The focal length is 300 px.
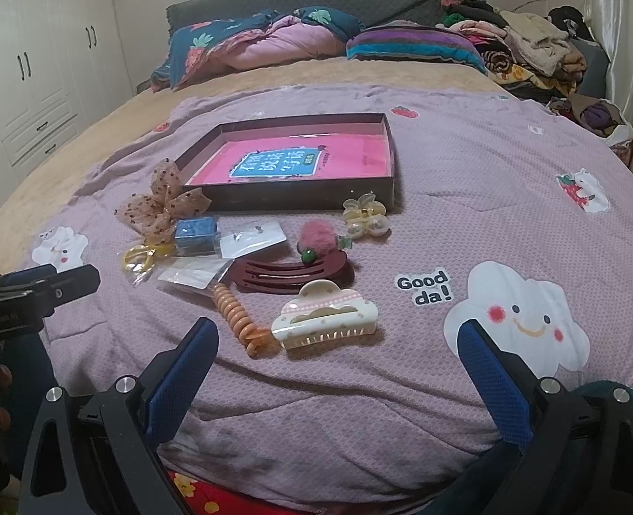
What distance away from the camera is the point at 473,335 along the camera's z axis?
9.5 centimetres

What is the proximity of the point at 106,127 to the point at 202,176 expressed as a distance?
3.300ft

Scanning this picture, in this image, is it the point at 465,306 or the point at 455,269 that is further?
the point at 455,269

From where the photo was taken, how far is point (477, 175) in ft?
1.09

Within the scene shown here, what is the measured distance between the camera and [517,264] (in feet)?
0.77

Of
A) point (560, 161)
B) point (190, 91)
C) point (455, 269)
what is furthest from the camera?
point (190, 91)

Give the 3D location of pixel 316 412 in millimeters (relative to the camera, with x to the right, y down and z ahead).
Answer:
(-2, 114, 197)

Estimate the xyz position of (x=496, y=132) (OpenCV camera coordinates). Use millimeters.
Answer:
(319, -220, 422)

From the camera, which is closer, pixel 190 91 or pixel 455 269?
pixel 455 269

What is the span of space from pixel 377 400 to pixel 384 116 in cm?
41.9

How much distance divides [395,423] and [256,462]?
0.12 metres

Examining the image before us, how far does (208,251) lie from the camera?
29.7cm

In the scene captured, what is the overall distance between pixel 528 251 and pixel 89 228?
59.6 cm

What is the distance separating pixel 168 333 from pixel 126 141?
753mm

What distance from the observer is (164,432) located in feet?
0.22

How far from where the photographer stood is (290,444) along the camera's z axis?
192 mm

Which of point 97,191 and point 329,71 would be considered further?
point 329,71

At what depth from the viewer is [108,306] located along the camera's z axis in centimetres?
25.7

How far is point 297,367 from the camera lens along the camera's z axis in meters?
0.20

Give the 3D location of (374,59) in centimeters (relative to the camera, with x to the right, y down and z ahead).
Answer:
(24.1, -85.4, 105.9)

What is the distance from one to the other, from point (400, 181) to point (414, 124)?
7.88 inches

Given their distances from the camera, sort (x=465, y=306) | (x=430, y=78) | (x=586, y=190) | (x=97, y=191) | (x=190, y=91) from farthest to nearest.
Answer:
(x=190, y=91) → (x=430, y=78) → (x=97, y=191) → (x=586, y=190) → (x=465, y=306)

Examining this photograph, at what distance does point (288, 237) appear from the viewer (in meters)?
0.30
